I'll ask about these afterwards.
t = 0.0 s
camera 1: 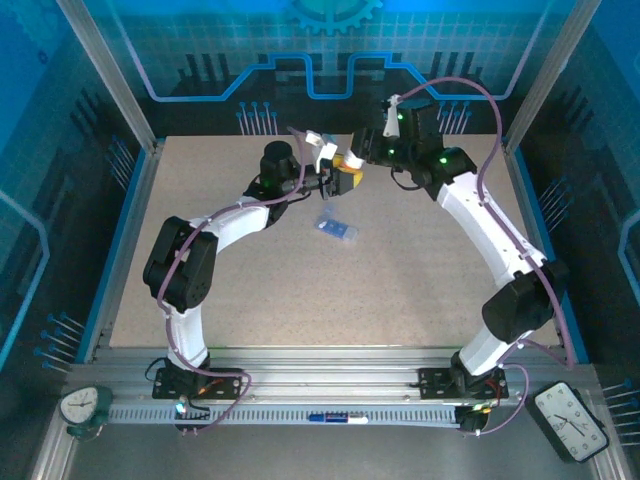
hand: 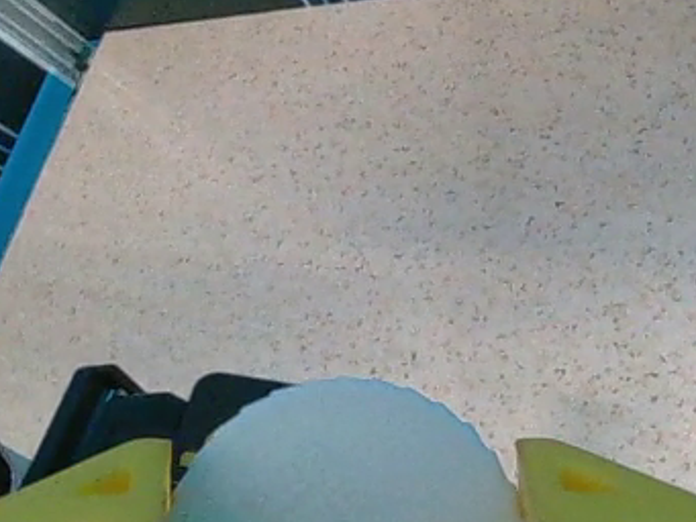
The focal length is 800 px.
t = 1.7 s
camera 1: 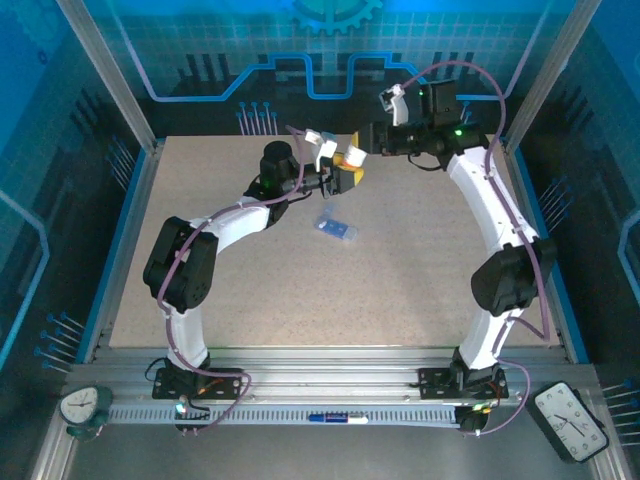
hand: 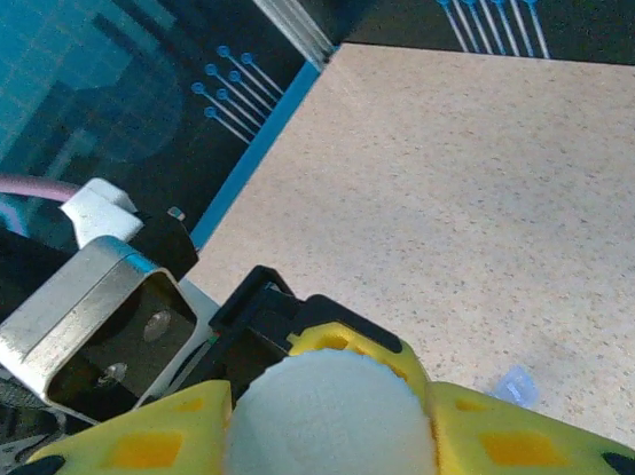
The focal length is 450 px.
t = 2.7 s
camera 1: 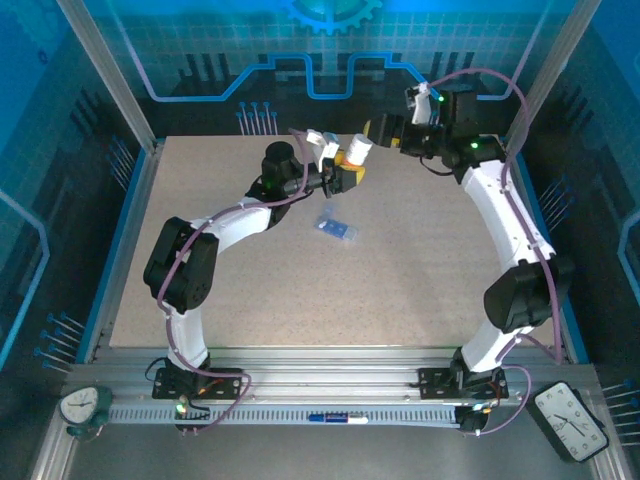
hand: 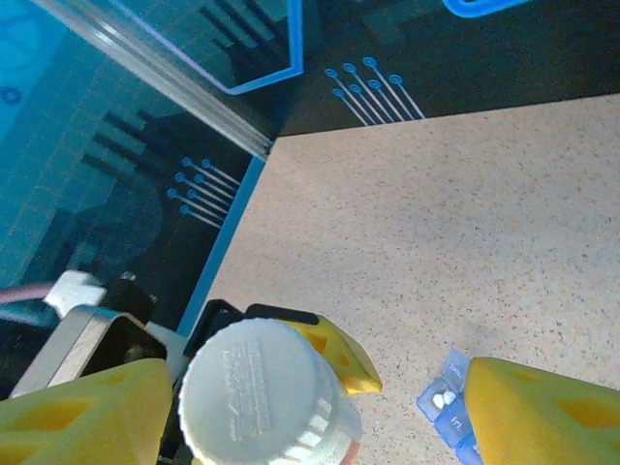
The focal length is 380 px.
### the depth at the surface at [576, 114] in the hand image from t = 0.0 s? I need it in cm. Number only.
47.4

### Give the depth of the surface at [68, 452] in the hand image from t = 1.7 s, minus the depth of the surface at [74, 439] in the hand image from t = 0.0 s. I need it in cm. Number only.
-11.0

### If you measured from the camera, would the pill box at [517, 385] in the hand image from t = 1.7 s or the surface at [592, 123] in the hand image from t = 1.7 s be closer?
pill box at [517, 385] in the hand image from t = 1.7 s

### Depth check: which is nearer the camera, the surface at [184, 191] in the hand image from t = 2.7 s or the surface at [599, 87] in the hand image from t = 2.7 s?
surface at [599, 87] in the hand image from t = 2.7 s

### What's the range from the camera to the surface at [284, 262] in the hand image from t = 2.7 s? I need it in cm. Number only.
65.1

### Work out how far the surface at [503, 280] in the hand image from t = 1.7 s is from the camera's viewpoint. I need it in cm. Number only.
41.8

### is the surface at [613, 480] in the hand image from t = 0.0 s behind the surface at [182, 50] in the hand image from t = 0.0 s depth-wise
Nope

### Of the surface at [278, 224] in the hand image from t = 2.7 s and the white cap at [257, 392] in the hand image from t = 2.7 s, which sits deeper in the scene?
surface at [278, 224] in the hand image from t = 2.7 s

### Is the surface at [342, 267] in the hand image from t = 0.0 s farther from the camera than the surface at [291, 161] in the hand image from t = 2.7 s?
Nope

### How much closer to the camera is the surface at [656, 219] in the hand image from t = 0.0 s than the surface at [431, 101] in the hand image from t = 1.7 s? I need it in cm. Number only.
15.1

